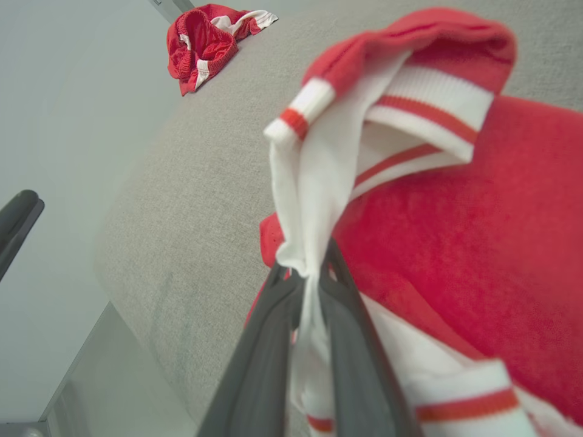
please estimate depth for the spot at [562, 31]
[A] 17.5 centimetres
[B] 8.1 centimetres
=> [A]
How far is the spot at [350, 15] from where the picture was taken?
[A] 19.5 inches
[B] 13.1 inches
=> [B]
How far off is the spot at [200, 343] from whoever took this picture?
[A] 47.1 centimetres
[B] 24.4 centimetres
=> [B]
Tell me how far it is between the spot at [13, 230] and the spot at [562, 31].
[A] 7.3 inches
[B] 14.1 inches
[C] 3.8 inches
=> [B]
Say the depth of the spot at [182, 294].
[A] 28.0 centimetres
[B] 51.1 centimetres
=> [A]
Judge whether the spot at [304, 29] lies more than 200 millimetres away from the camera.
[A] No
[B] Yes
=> [B]
